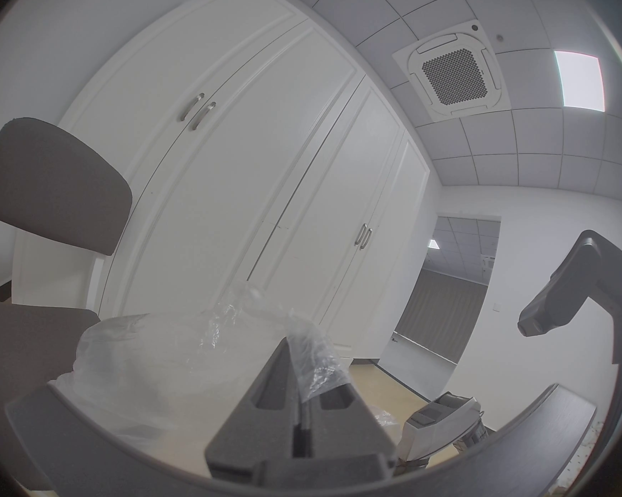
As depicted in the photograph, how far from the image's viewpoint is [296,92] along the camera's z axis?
544 mm

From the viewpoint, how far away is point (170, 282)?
0.449 metres

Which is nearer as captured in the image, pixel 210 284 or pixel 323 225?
pixel 210 284

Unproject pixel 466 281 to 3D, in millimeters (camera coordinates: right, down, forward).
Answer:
(5203, 1108, 5074)

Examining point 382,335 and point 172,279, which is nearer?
point 172,279

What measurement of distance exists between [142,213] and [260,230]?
1.157 ft

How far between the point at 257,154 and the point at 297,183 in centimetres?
16.7

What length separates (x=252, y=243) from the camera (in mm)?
570

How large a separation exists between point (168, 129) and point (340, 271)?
802 millimetres

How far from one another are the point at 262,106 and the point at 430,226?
2731 mm

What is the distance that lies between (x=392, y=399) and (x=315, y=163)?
211.2cm

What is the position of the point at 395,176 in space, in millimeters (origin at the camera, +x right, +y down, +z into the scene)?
(453, -382, 903)

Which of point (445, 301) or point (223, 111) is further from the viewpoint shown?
point (445, 301)

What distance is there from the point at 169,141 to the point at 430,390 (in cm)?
340.1

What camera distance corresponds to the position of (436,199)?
2450 millimetres

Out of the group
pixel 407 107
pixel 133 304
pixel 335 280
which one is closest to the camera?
pixel 133 304

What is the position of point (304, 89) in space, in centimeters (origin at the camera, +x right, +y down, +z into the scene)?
(-1.5, -59.7, 55.8)

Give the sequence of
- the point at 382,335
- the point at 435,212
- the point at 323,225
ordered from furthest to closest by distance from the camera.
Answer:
the point at 435,212 > the point at 382,335 > the point at 323,225

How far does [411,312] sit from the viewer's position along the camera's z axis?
593.8 centimetres

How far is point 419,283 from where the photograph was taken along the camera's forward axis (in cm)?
615.7

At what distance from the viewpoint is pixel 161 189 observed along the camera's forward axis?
397mm

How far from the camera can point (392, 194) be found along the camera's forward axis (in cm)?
91.2

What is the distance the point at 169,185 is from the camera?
0.406 m
